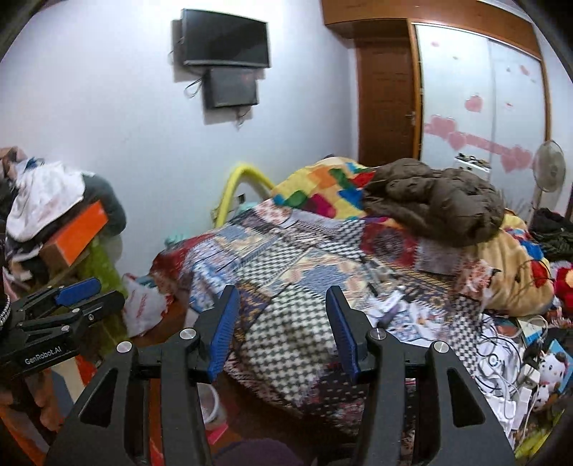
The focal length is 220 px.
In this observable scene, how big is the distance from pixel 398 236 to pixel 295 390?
1.823ft

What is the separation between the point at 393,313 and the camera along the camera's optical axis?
0.440 metres

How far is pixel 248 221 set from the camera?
2.989 ft

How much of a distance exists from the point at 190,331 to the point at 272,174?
1.860m

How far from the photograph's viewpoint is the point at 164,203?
1202 mm

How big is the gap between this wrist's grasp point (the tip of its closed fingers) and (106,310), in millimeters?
142

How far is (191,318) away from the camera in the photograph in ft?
1.777

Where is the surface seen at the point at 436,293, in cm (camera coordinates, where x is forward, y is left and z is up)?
(46.5, -41.5, -14.8)

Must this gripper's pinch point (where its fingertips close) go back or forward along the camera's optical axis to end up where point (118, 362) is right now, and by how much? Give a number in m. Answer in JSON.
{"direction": "back", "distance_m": 0.076}

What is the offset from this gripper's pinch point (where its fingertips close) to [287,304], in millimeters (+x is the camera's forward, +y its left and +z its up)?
(372, -16, -122)

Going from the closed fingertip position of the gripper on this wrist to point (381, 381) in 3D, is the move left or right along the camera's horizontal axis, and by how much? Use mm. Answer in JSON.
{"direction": "right", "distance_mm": 31}

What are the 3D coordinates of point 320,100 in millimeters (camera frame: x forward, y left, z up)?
(2019, -437, 1460)

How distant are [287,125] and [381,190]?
129.8 centimetres

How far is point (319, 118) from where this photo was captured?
2099 mm

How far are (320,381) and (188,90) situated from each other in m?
1.502

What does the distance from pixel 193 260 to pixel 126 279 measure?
0.622 metres

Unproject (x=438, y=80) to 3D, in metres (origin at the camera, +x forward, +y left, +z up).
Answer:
(1.269, -1.501, 1.481)

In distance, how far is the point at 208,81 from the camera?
3.466 ft

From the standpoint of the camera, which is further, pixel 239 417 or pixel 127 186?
pixel 127 186

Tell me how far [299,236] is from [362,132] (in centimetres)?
261.9

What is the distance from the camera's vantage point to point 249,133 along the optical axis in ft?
4.963

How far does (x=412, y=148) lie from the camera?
2285mm

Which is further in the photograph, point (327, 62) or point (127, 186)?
point (327, 62)

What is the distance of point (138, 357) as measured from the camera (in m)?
0.063

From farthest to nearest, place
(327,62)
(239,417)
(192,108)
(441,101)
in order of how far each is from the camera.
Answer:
(327,62)
(441,101)
(192,108)
(239,417)

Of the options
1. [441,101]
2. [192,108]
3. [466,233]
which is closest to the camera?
[466,233]

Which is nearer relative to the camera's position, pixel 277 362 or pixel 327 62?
pixel 277 362
